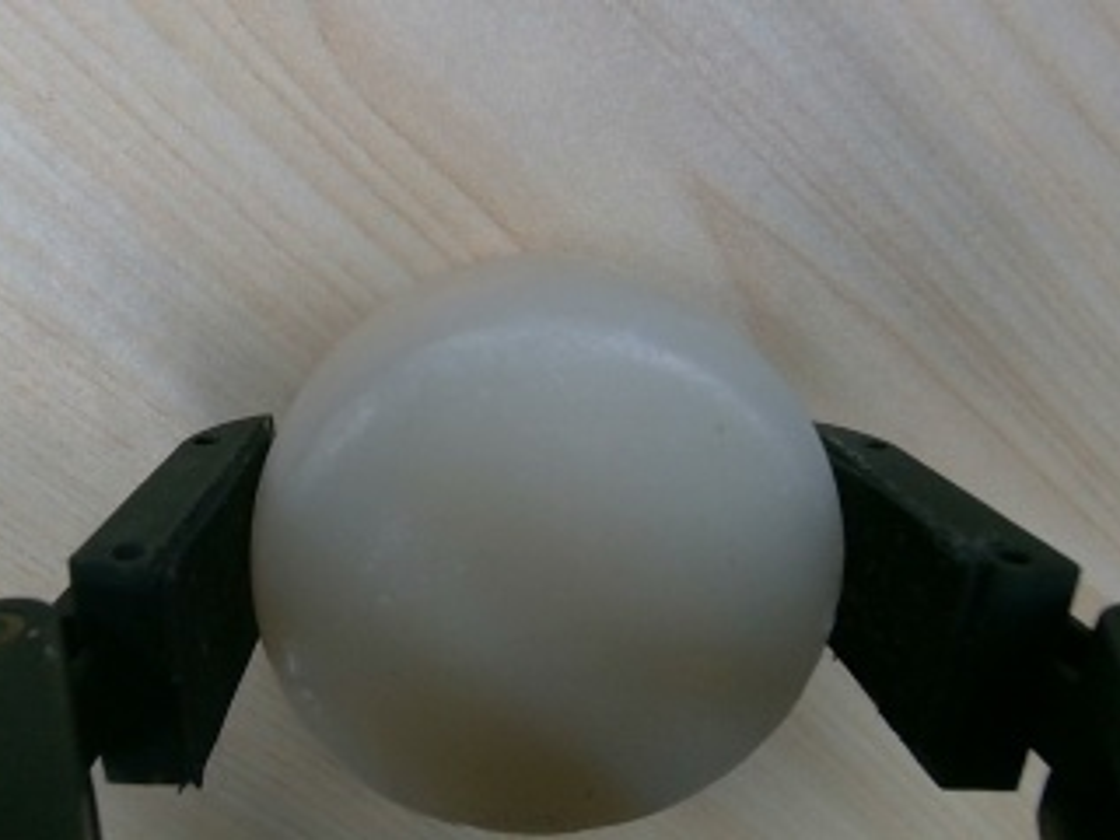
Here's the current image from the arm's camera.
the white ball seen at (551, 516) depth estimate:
7.4 centimetres
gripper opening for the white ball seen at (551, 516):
6.2 centimetres
